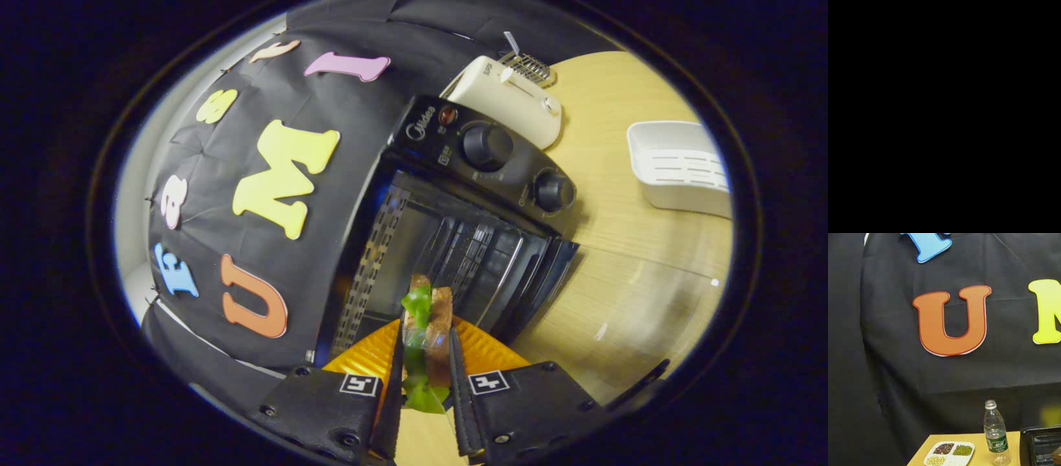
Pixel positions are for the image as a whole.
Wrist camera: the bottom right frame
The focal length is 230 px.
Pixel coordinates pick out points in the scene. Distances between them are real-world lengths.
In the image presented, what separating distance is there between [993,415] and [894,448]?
0.594m

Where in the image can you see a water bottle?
(994, 437)

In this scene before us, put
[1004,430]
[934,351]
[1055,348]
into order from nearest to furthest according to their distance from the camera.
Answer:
[1004,430] < [1055,348] < [934,351]

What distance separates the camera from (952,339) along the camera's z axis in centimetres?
85.1

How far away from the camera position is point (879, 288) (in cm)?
91.2

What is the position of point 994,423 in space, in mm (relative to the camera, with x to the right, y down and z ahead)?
(124, 215, 545)

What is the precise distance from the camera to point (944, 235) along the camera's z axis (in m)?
0.857

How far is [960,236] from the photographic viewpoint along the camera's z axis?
837 mm

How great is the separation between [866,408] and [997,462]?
576 mm

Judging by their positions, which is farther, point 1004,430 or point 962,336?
point 962,336

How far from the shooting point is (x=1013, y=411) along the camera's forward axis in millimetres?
781

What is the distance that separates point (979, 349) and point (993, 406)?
0.316m

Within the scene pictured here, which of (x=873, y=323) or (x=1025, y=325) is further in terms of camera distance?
(x=873, y=323)

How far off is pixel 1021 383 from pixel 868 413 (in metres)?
0.626

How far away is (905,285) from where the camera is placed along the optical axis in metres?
0.896

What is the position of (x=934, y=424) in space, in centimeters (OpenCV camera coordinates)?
(-5.9, 34.2, 90.3)

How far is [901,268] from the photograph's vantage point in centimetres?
89.5

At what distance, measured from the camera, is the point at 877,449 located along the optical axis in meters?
0.852

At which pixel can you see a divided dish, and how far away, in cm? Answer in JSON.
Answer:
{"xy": [950, 456], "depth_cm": 61.1}
